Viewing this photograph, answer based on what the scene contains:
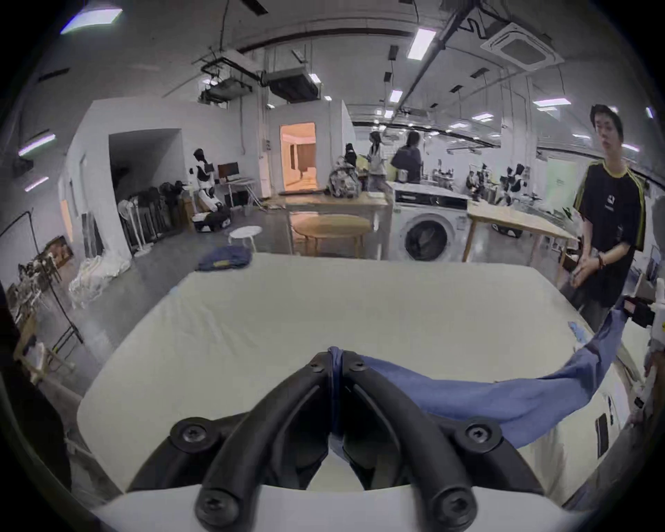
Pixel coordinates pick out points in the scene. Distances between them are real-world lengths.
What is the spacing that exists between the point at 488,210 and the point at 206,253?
11.312ft

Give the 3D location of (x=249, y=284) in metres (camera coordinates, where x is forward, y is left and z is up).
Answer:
(0.753, 0.337, -0.072)

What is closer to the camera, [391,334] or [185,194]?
[391,334]

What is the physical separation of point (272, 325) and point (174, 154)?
202.99 inches

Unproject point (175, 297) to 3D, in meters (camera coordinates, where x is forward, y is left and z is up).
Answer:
(0.642, 0.653, -0.128)

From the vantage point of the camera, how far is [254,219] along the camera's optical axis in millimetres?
3898

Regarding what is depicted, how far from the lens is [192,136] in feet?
10.53

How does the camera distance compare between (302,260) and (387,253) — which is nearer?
(302,260)

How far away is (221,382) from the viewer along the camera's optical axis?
38.2 cm

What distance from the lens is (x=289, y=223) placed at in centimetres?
177.4

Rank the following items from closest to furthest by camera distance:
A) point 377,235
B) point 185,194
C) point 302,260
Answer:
point 302,260 → point 377,235 → point 185,194

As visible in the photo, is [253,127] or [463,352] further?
[253,127]

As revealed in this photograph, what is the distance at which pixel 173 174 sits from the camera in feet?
11.02

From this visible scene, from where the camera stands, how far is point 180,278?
1910 millimetres

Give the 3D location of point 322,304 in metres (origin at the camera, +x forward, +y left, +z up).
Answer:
(0.664, 0.035, -0.132)

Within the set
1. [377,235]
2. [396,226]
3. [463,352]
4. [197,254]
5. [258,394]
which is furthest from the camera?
[197,254]

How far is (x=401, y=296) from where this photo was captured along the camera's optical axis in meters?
0.70

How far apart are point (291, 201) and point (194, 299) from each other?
107.6 centimetres

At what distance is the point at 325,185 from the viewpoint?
5911mm

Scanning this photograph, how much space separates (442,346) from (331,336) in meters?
0.33

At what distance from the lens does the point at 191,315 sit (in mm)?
565

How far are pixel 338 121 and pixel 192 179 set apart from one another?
4.46m

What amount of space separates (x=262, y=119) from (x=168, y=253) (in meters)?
4.71
